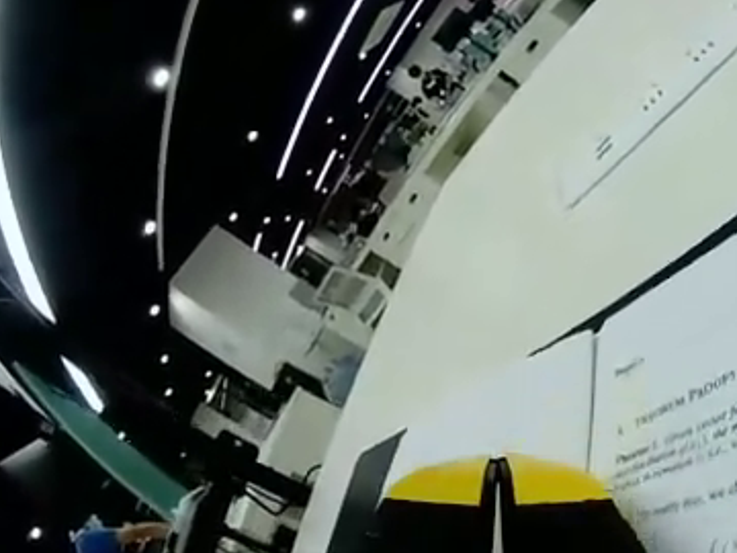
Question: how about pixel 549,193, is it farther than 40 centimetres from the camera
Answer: Nope.

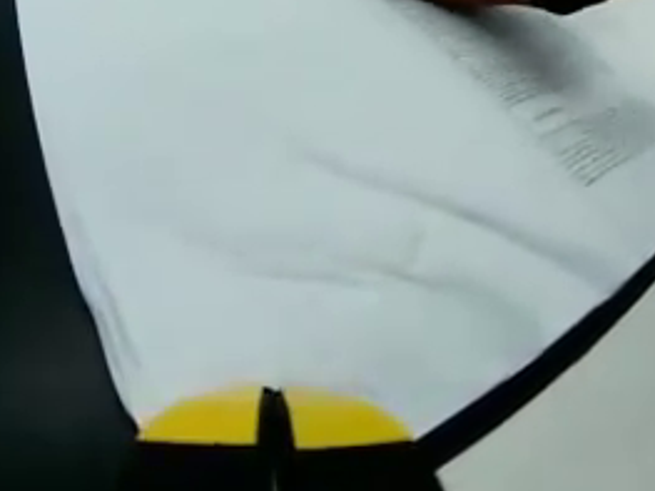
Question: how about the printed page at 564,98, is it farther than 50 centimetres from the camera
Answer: Nope.

